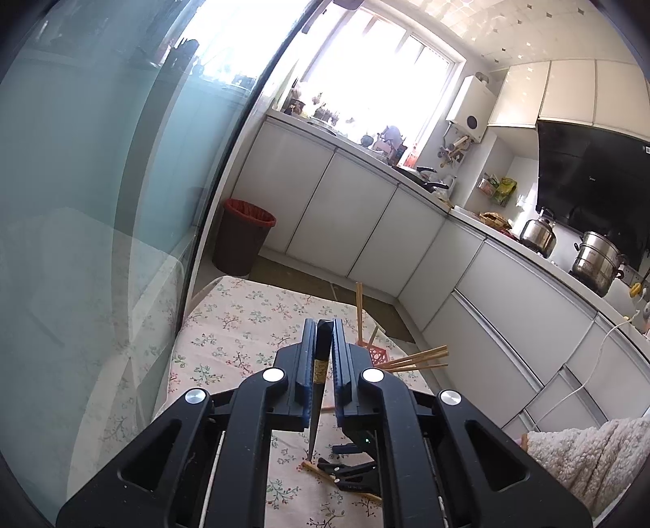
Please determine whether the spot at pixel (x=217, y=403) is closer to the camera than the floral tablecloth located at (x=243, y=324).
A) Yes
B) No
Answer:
A
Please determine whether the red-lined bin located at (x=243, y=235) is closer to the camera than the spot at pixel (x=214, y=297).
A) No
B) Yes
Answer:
A
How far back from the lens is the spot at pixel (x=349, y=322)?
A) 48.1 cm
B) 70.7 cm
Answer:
B
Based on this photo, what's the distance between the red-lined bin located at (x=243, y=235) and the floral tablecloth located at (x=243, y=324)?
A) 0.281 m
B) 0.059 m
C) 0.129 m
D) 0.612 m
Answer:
D
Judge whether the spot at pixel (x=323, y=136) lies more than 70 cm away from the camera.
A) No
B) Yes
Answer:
B
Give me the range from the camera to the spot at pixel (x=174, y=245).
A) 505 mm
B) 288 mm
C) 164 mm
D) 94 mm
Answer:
B
